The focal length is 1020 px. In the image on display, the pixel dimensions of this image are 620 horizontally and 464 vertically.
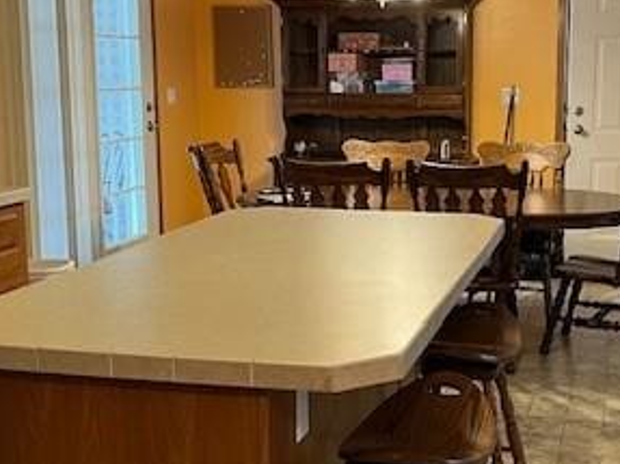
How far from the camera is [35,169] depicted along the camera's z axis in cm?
521

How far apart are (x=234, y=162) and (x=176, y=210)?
1.75 meters

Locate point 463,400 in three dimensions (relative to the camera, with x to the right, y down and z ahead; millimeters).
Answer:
(340, 373, 2237)

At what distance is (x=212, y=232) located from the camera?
118 inches

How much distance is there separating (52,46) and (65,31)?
0.14m

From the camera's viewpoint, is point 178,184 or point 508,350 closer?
point 508,350

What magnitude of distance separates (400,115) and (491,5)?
903mm

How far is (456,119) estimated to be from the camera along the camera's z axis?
6561 mm

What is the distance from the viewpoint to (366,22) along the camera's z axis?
6.63 metres

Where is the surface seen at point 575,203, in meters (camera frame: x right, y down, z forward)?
(1.23, -0.13, 4.63)

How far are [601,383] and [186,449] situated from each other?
288 centimetres

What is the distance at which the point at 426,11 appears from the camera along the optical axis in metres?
6.41

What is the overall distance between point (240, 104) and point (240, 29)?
1.65 ft

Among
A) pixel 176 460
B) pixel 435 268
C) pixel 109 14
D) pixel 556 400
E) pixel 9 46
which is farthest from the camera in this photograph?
pixel 109 14

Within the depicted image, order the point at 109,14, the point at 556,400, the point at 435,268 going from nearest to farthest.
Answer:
the point at 435,268, the point at 556,400, the point at 109,14

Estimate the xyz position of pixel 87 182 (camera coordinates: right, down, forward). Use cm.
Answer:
(-121, -27, 570)

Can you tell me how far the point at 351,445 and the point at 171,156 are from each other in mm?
4925

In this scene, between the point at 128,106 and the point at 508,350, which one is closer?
the point at 508,350

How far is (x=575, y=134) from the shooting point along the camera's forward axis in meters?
6.41

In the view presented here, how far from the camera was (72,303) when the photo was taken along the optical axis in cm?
211

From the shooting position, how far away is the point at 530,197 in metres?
4.83

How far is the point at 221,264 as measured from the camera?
2.47 metres

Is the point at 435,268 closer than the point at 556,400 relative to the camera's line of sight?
Yes
